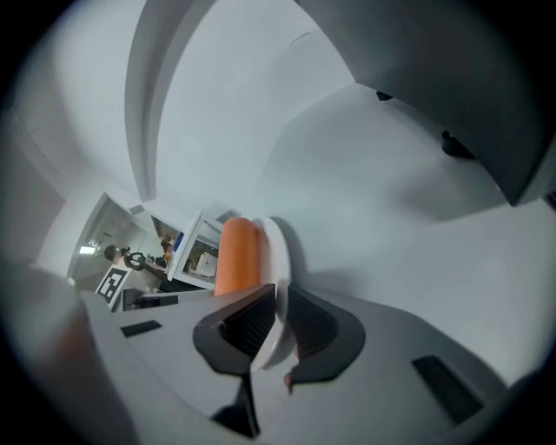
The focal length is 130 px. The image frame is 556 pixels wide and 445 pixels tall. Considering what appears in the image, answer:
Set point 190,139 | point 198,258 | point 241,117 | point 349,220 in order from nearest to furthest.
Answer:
point 349,220 → point 241,117 → point 190,139 → point 198,258

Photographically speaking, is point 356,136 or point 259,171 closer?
point 356,136

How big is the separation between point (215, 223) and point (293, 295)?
3.674ft

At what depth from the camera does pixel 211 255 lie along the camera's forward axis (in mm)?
2018

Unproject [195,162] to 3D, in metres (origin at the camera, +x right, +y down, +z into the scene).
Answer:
(-0.603, -0.407, 0.768)

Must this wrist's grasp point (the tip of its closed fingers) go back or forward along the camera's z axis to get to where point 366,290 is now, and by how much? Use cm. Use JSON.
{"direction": "back", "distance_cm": 3.3}

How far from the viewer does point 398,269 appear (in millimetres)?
65

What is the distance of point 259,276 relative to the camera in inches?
5.56

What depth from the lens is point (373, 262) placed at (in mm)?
79

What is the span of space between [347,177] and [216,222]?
3.698ft

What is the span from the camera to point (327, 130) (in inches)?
8.51

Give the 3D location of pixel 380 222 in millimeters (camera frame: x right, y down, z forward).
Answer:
(76, 1, 88)

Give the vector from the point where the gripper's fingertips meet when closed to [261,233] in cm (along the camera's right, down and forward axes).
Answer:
(-1.8, -3.8, 5.4)

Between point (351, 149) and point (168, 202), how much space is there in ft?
6.975

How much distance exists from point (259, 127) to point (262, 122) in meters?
0.032

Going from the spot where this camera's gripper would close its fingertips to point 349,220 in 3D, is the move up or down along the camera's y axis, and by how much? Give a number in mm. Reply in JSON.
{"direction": "up", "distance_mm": 54}

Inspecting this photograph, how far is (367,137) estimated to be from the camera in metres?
0.137

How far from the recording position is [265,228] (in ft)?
0.516

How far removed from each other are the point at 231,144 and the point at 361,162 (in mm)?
701

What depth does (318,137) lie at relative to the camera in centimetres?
22.6

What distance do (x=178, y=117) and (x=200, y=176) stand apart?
467 mm

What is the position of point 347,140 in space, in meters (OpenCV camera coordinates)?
(0.095, -0.117, 0.161)

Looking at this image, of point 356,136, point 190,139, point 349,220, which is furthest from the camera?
point 190,139

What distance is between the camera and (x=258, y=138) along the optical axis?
56.9 centimetres

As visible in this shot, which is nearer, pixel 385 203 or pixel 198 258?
pixel 385 203

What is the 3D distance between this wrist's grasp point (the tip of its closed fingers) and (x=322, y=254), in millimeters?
49

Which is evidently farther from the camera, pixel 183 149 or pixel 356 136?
pixel 183 149
